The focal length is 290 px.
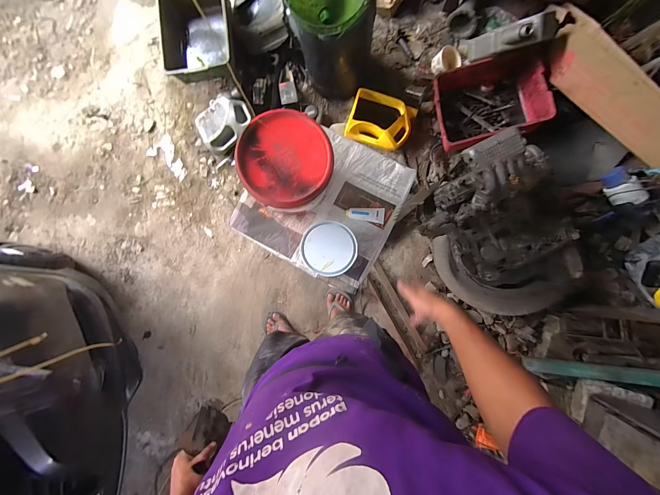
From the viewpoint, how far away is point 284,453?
27.9 centimetres

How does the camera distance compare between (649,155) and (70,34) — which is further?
(70,34)

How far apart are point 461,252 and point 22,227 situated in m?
2.207

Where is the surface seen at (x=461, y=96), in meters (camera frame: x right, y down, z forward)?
(0.625, -0.718, 1.372)

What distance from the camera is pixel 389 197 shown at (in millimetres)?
710

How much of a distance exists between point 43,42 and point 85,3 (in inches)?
11.79

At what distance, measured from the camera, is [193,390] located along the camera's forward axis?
58.57 inches

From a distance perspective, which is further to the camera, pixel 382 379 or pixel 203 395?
pixel 203 395

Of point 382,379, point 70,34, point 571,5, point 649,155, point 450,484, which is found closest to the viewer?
point 450,484

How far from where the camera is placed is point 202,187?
1.510 meters

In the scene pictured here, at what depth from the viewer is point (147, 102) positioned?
151.4 centimetres

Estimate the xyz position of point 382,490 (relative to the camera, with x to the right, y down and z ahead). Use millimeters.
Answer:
(37, 170, 201)

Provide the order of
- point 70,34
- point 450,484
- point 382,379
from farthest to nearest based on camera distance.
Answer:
point 70,34 > point 382,379 > point 450,484

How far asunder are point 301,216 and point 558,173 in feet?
4.683

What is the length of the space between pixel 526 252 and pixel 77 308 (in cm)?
168.1

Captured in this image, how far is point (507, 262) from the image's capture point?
1.081 meters

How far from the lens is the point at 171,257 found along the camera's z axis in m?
1.518

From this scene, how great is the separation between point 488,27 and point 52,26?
2.218m

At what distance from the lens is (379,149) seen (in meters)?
1.425

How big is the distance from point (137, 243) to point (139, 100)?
2.456 ft

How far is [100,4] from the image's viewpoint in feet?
4.914

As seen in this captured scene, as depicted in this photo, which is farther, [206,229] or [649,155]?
[206,229]

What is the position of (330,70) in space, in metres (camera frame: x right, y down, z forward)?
(0.003, -0.770, 1.257)
